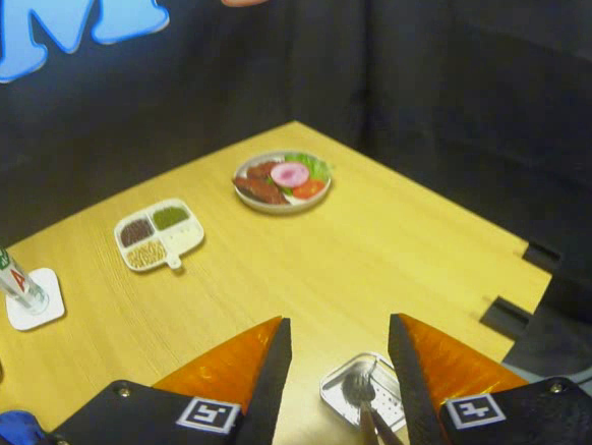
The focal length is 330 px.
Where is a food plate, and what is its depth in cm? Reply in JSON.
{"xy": [281, 177], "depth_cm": 70.8}
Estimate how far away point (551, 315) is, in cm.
126.7
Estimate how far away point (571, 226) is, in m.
0.811
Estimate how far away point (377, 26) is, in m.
0.829
